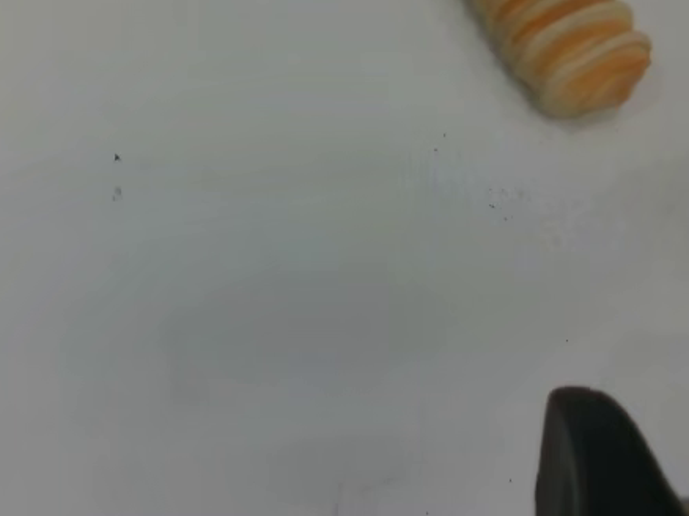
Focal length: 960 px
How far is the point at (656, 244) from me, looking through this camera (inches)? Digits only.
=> 18.6
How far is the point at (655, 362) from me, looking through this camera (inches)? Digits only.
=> 17.5
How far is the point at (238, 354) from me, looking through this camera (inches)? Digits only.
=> 17.6
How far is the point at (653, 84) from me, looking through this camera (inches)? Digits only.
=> 20.1
